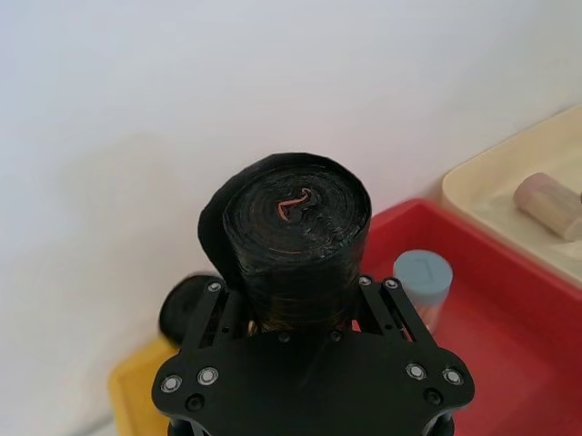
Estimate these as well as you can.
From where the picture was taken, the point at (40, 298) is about 229 mm away.
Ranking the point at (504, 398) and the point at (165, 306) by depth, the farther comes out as the point at (504, 398).
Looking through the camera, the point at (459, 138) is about 409 mm away.
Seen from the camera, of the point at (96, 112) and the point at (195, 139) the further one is the point at (195, 139).
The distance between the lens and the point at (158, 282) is 275 mm.
